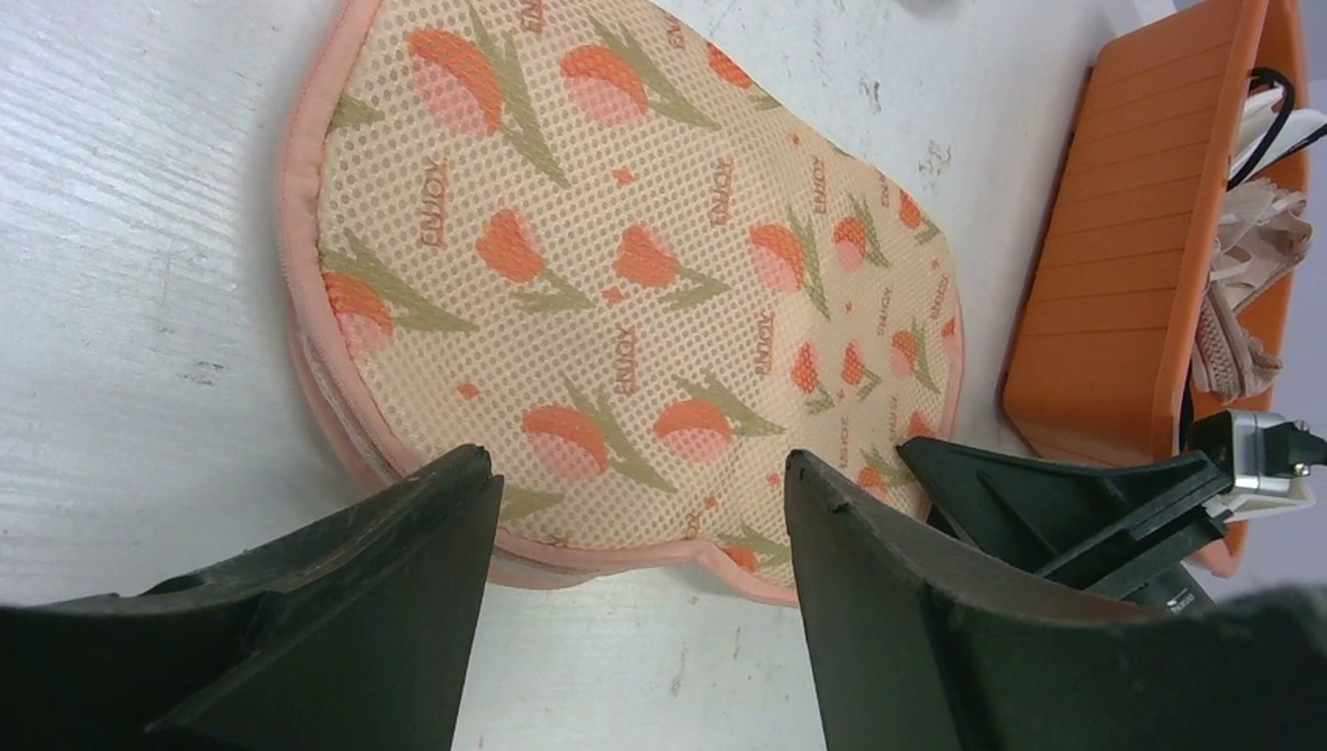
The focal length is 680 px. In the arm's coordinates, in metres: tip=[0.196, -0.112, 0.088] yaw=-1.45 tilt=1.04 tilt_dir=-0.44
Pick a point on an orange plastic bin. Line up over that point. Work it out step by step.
Orange plastic bin: pixel (1104, 343)
Spot straight below the gripper: (502, 431)
Offset right in the image ≈ 0.365 m
Offset up in the image ≈ 0.026 m
Image right, in the arm's axes = (cos(yaw), sin(yaw)) = (cos(-1.45), sin(-1.45)) = (0.121, -0.993)
Image up, in the arm's axes = (-sin(yaw), cos(yaw)) = (0.993, 0.121)
Move = offset right × image right + offset up × image up = 0.365 × (0.121, -0.993) + 0.026 × (0.993, 0.121) = (0.070, -0.359) m
New position = tip + move = (0.196, -0.112) + (0.070, -0.359) = (0.266, -0.471) m
Length of the move = √(0.070² + (-0.359)²) = 0.366 m
Lined up before moving (within 0.02 m)? 0.366 ≥ 0.02, so no
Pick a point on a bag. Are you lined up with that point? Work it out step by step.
Bag: pixel (623, 290)
Spot straight below the gripper: (502, 431)
Offset right in the image ≈ 0.041 m
Offset up in the image ≈ 0.042 m
Image right, in the arm's axes = (cos(yaw), sin(yaw)) = (cos(-1.45), sin(-1.45)) = (0.121, -0.993)
Image up, in the arm's axes = (-sin(yaw), cos(yaw)) = (0.993, 0.121)
Move = offset right × image right + offset up × image up = 0.041 × (0.121, -0.993) + 0.042 × (0.993, 0.121) = (0.047, -0.036) m
New position = tip + move = (0.196, -0.112) + (0.047, -0.036) = (0.243, -0.148) m
Length of the move = √(0.047² + (-0.036)²) = 0.059 m
Lined up (within 0.02 m)? 0.059 ≥ 0.02, so no
